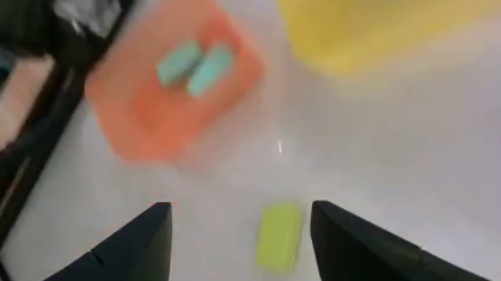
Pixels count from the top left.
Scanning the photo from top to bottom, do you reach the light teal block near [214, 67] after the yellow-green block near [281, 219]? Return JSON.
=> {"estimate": "no"}
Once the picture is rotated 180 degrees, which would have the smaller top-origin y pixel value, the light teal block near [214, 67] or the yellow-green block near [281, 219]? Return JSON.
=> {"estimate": "the yellow-green block"}
